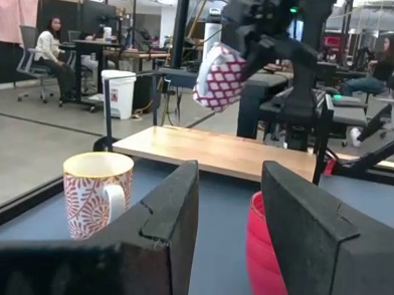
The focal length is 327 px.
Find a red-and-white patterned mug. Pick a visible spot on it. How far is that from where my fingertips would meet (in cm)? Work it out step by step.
Where the fingertips would meet: pixel (232, 174), depth ≈ 11.0 cm
Red-and-white patterned mug: pixel (221, 77), depth ≈ 52.9 cm
Ahead = object depth − fingertip depth = 52.9 − 11.0 = 41.9 cm
Right of the fingertips ≈ 2.2 cm
Down from the fingertips ≈ -8.4 cm
Straight-line distance = √(ahead² + right² + down²) = √(41.9² + 2.2² + (-8.4)²) = 42.8 cm
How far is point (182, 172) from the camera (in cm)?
9.6
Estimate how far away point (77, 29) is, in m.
4.464
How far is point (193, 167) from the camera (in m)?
0.100
